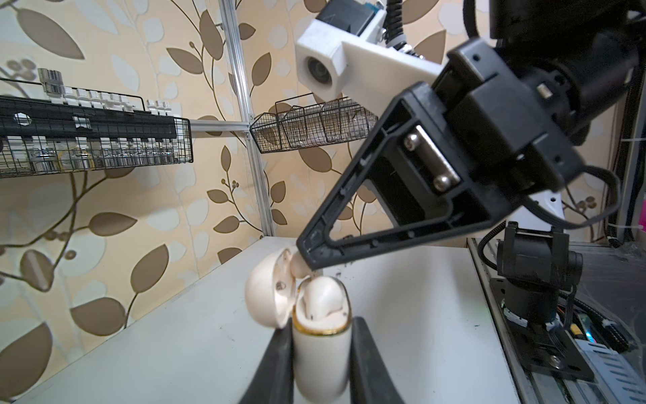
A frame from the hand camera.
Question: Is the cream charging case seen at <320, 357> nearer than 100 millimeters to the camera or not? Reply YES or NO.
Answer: YES.

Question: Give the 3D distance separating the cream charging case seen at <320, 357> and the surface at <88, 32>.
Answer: 746 millimeters.

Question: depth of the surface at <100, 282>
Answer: 485 millimeters.

